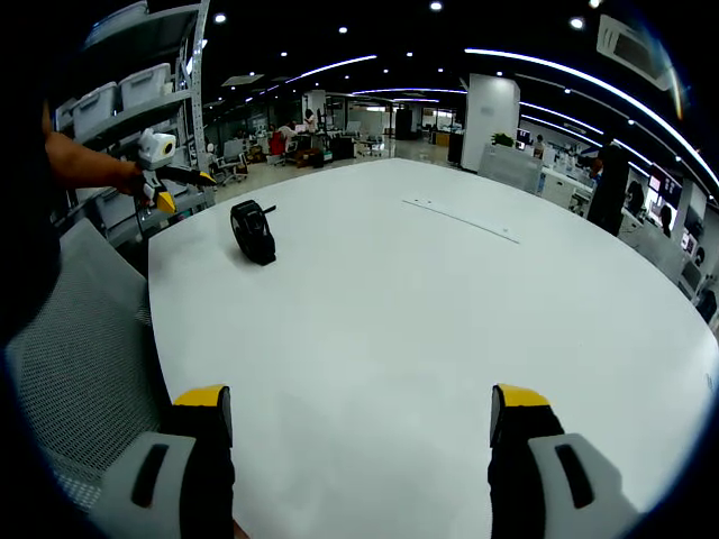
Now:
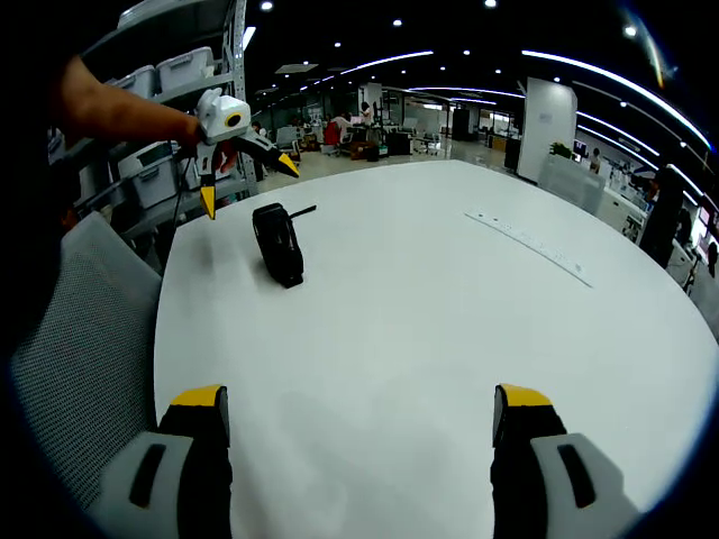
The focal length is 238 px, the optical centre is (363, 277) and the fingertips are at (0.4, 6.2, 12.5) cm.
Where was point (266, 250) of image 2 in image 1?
[243, 242]
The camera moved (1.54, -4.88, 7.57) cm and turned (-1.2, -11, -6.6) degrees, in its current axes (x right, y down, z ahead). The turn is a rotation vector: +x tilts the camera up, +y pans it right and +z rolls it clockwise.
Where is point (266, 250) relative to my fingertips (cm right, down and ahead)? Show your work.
Match in image 1: (243, 242)
Lens distortion: too large to triangulate
Depth ≈ 27.9 cm
Right of the camera ≈ -12.0 cm
Down from the camera ≈ -3.4 cm
Offset = (right, down, depth) - fingertips = (-12.0, -3.4, 27.9) - (0.4, 6.2, 12.5) = (-12.4, -9.6, 15.4) cm
Would the fingertips close on that exact spot? no
